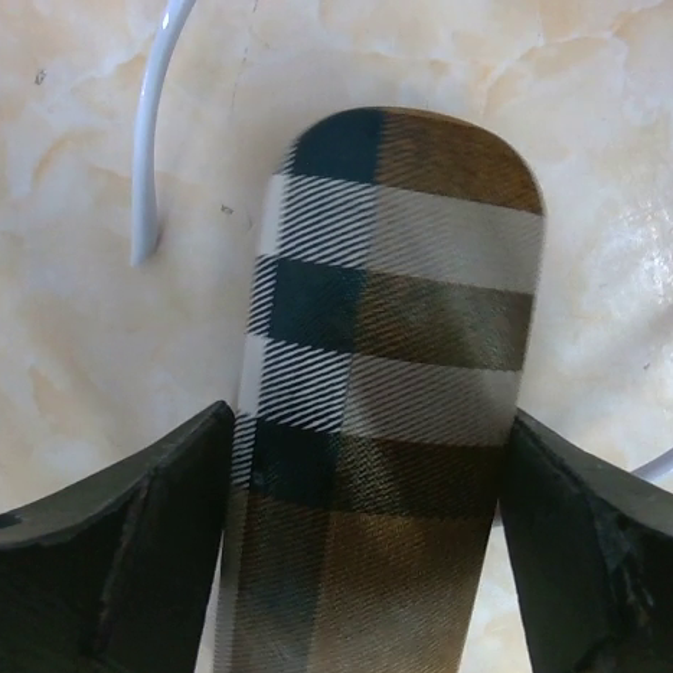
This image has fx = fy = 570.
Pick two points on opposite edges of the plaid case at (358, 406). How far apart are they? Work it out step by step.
Physical size ≈ 5.8 cm
Endpoints: (241, 390), (508, 428)
Size in pixels = sqrt((508 - 241)^2 + (428 - 390)^2) = 270 px
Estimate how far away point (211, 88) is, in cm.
14.0
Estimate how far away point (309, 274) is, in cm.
11.2
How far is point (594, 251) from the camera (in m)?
0.142
